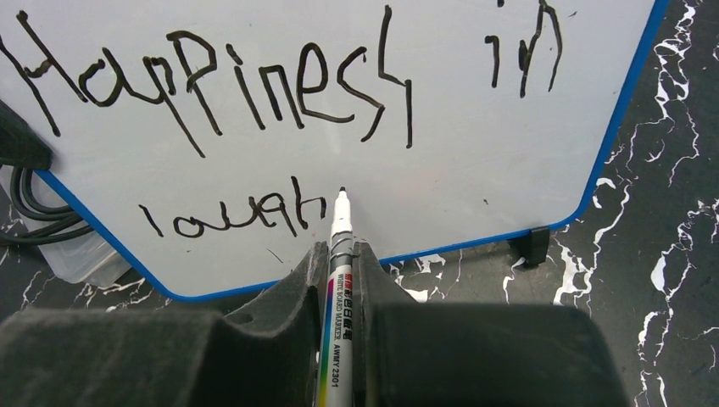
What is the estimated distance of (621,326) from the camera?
0.24 metres

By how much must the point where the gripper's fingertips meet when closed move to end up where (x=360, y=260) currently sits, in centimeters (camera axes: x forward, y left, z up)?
(-3.3, -0.8, 0.1)

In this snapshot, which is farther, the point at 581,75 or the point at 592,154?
the point at 592,154

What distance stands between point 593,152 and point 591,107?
0.03 metres

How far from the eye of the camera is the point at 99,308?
29.1 cm

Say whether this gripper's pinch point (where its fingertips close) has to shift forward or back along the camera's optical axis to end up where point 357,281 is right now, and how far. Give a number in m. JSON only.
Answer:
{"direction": "back", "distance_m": 0.051}

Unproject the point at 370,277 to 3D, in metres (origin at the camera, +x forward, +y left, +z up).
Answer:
(0.100, -0.003, -0.019)

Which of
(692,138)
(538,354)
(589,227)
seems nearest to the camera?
(538,354)

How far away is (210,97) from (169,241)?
102 mm

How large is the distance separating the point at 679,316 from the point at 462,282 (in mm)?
142

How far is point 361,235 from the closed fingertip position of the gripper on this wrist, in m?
0.08

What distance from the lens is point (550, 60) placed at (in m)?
0.16

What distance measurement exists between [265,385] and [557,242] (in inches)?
11.00

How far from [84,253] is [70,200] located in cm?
10.3

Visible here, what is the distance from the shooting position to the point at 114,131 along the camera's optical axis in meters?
0.17

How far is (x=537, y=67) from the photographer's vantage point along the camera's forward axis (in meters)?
0.17

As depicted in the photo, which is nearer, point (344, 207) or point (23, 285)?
point (344, 207)

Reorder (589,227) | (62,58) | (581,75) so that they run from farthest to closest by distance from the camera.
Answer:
(589,227), (581,75), (62,58)

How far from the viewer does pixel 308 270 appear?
107mm

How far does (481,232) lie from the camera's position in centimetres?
23.7

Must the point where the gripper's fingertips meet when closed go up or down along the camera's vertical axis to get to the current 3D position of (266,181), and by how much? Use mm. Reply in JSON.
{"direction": "up", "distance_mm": 31}

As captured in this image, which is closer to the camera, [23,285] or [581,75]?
[581,75]

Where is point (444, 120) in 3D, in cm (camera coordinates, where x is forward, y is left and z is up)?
(17.8, -4.1, 4.2)

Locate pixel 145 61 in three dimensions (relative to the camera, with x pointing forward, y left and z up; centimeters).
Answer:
(14.6, 8.6, 5.8)

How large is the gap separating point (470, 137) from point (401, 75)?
51 mm

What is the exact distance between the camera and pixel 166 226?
0.21 m

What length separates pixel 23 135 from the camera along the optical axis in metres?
0.16
